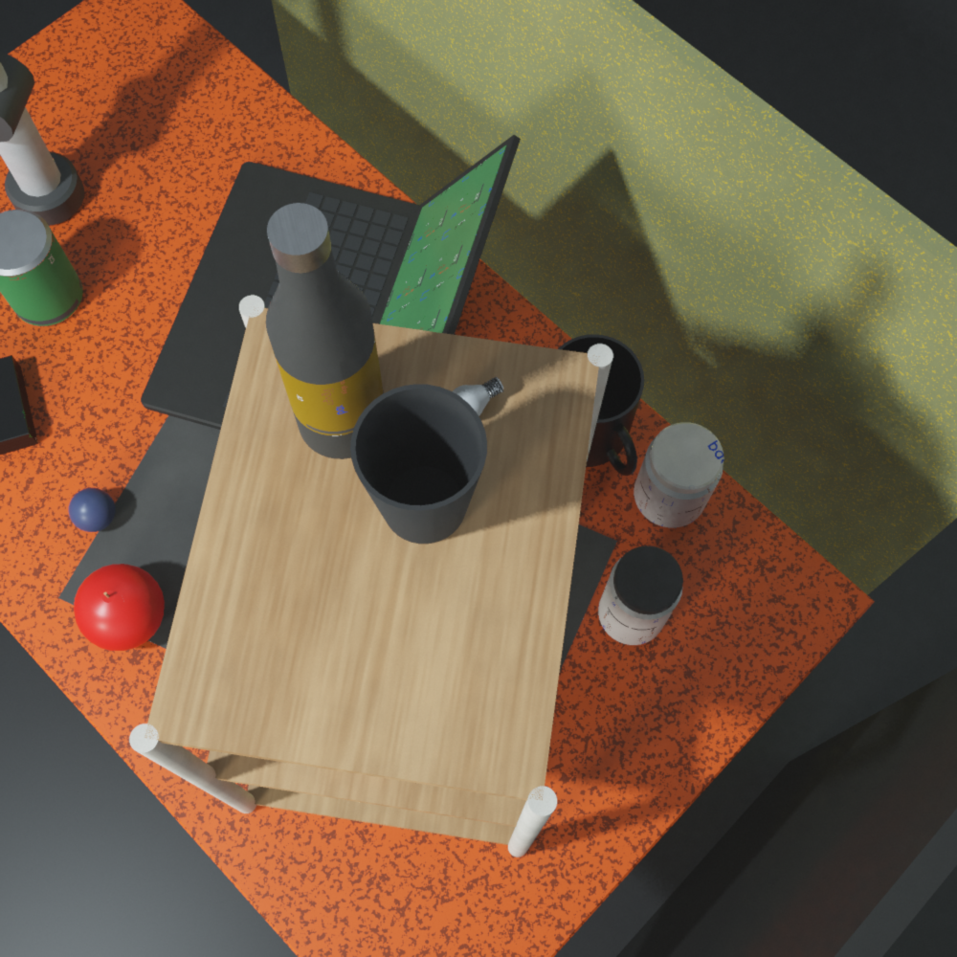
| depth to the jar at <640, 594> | 1.03 m |
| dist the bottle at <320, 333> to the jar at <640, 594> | 0.47 m |
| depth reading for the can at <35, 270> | 1.16 m |
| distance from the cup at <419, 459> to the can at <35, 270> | 0.57 m |
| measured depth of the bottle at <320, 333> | 0.66 m |
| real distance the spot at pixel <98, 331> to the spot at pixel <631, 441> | 0.56 m |
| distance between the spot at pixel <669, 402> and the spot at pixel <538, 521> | 0.87 m |
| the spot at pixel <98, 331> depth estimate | 1.25 m |
